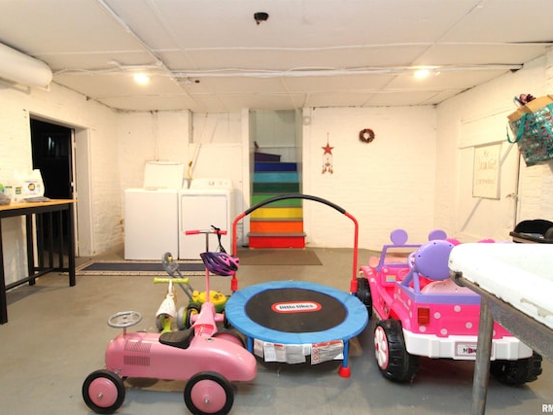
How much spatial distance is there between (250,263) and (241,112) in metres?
2.85

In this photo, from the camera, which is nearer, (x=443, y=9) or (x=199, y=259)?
(x=443, y=9)

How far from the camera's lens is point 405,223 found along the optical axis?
210 inches

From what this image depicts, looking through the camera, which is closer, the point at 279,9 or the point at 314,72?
the point at 279,9

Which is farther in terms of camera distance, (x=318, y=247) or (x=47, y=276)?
(x=318, y=247)

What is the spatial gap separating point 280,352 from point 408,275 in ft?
2.88

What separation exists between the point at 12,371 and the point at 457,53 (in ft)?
14.9

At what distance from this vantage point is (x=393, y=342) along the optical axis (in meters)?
1.72

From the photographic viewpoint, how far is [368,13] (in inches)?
92.1

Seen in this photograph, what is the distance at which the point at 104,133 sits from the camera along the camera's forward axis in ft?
15.8

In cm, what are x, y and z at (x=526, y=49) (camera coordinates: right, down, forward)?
(240, -153, 300)

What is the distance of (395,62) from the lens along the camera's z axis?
3.35 meters

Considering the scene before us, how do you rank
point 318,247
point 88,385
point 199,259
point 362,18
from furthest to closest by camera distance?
point 318,247, point 199,259, point 362,18, point 88,385

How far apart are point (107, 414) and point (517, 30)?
404 cm

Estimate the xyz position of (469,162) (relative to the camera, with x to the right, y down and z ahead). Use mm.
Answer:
(2665, -618, 4267)

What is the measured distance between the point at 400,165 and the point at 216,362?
15.5 feet

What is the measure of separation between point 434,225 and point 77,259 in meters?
5.80

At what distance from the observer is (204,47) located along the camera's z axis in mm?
2887

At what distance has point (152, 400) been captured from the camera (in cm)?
159

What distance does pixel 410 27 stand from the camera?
2.58 meters

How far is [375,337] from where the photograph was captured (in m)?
1.95

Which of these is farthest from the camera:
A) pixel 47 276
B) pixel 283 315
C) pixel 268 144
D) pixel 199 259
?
pixel 268 144

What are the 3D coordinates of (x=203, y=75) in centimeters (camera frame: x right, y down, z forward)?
(-88, -160, 357)
